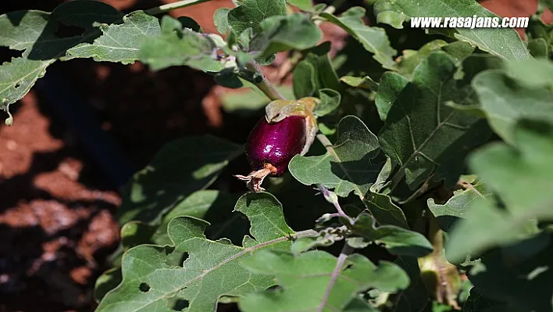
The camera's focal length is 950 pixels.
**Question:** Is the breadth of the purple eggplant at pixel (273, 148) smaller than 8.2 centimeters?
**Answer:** yes

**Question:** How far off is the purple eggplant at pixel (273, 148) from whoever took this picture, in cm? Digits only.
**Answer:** 66.7

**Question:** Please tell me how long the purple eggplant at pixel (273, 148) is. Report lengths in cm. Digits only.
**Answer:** 6.0

